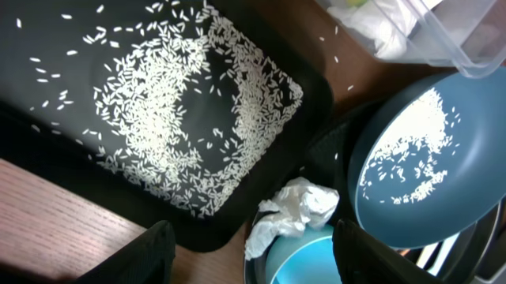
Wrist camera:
### As the image shows it, is the large blue dish at 409,225 left or right of the shallow black tray at 50,155?
Right

### Is the large blue dish at 409,225 farther from or closer to the camera than the shallow black tray at 50,155? State which.
Farther

### Which horizontal direction does the white tissue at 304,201 take toward the large blue dish at 409,225 in this image, right or left?
Right

### In the image, does the white tissue appear up or down from the shallow black tray at 50,155?
Down

